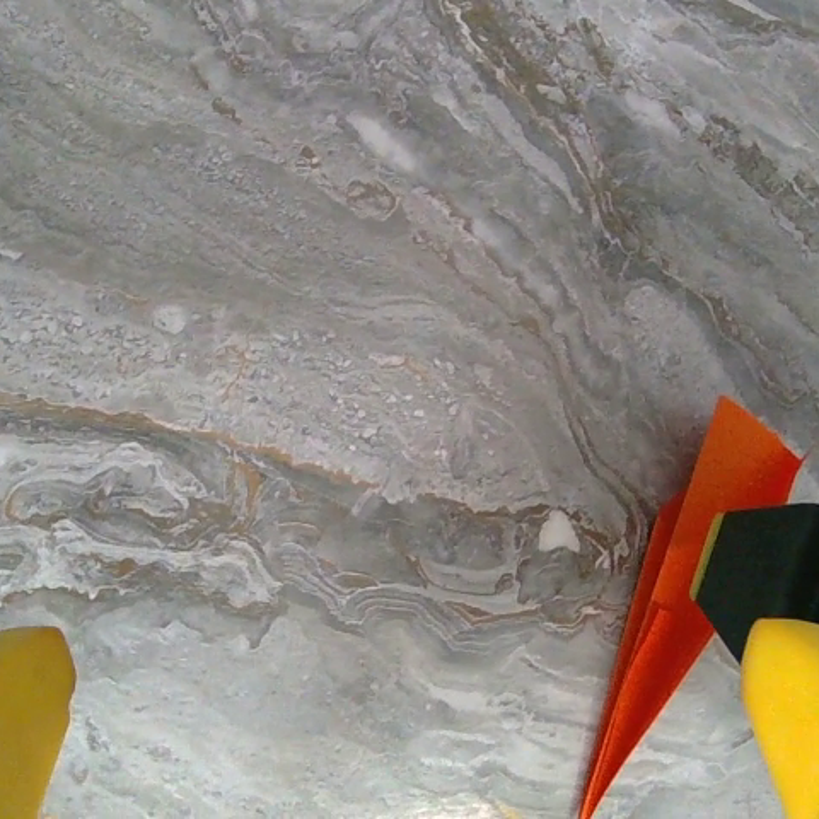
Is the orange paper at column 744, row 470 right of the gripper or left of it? right
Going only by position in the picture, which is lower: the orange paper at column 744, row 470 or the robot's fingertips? the robot's fingertips
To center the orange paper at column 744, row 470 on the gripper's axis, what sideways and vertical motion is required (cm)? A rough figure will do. 16 centimeters right, 9 centimeters down
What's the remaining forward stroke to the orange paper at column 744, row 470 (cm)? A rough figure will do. roughly 20 centimeters
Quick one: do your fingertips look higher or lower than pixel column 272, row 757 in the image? higher
